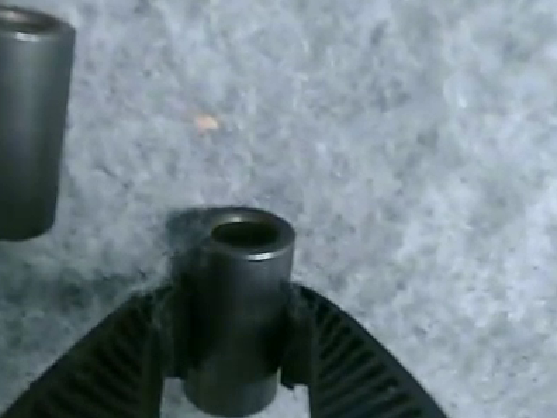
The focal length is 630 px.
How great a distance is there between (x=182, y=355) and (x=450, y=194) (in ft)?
0.21

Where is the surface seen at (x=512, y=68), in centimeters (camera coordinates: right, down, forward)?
(4.6, -2.8, 12.4)

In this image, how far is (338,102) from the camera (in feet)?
0.42

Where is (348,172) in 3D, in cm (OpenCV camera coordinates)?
(1.5, -0.8, 13.4)

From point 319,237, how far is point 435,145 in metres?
0.03

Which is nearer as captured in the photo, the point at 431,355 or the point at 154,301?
the point at 154,301

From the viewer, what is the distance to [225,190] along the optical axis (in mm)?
135

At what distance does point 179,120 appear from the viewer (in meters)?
0.13

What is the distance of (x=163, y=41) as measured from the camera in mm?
123

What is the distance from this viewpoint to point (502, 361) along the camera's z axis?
0.15 m

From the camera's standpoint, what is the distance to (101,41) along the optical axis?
0.403 ft

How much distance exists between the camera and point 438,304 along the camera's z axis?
0.15 m

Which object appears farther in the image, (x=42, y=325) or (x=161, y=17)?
(x=42, y=325)

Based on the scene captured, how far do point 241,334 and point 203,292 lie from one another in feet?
0.03

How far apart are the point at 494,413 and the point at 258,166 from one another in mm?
84

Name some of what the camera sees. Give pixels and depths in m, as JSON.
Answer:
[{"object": "black sleeve", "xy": [234, 280], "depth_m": 0.114}]

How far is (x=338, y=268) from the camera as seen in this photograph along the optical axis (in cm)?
14.3
